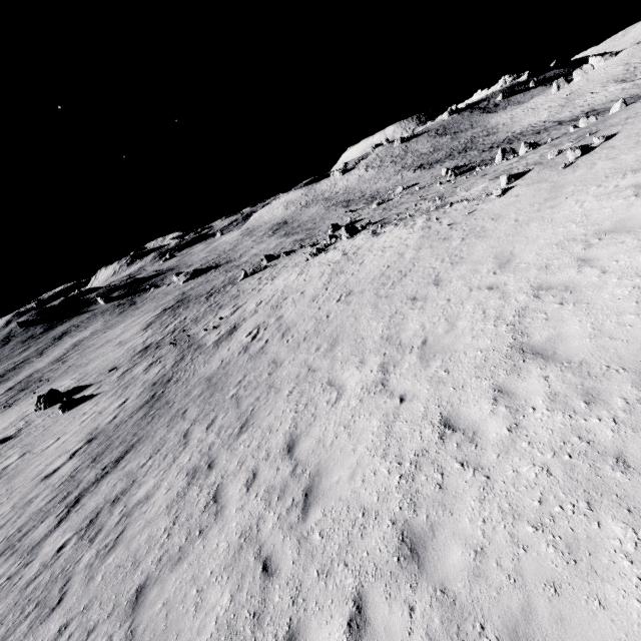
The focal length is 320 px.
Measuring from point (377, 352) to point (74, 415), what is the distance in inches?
827

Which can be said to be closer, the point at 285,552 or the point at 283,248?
the point at 285,552

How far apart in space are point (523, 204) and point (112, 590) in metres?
16.6

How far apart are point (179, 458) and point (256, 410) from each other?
2.88 m

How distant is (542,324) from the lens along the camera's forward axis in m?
6.66

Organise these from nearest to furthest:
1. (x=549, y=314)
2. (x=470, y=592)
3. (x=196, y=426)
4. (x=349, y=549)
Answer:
(x=470, y=592) < (x=349, y=549) < (x=549, y=314) < (x=196, y=426)

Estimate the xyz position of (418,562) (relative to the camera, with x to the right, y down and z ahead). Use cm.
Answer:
(136, 338, 447)

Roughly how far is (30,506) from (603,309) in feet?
61.7

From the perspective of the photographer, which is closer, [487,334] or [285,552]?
[285,552]

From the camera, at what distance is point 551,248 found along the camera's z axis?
8.60 meters

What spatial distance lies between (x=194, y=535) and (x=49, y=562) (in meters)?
5.28

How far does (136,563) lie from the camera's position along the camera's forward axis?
7.33 metres

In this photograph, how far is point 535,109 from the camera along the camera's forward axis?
234 ft

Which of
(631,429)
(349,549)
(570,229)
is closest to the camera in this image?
(631,429)

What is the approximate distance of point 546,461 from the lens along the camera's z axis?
4570 millimetres

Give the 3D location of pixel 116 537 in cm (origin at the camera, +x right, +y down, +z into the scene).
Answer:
(-539, 573, 847)

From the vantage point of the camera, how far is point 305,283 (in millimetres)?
21812

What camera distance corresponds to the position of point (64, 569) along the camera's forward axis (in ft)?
27.4

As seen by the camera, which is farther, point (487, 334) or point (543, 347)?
point (487, 334)

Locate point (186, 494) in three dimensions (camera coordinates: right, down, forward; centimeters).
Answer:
(-358, 465, 858)

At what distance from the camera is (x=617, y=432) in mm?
4344

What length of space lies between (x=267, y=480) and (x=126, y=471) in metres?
6.87

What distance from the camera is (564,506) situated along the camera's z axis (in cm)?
404
